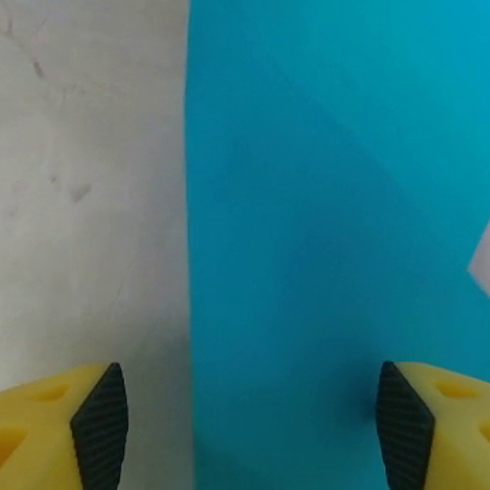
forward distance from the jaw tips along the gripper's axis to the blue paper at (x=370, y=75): 5.8 centimetres.
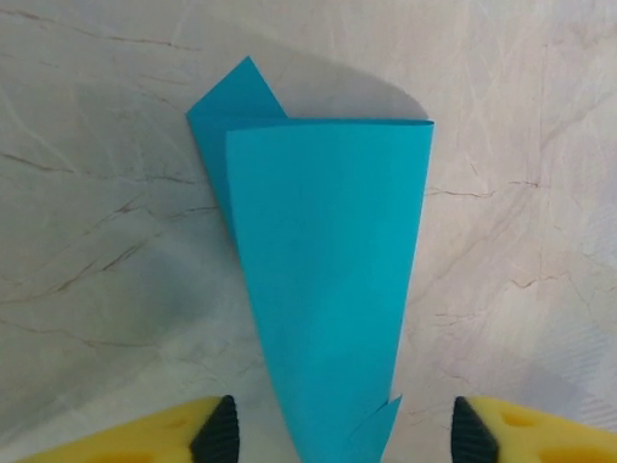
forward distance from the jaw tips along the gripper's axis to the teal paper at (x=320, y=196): 4.3 centimetres.
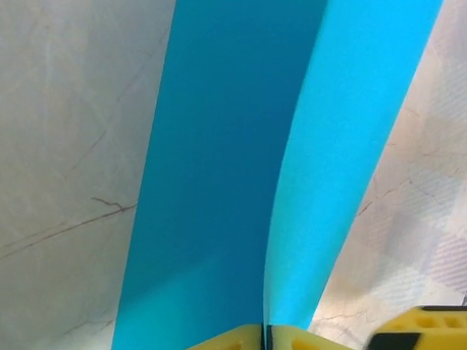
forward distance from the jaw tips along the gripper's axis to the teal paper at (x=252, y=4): 1.5 centimetres.
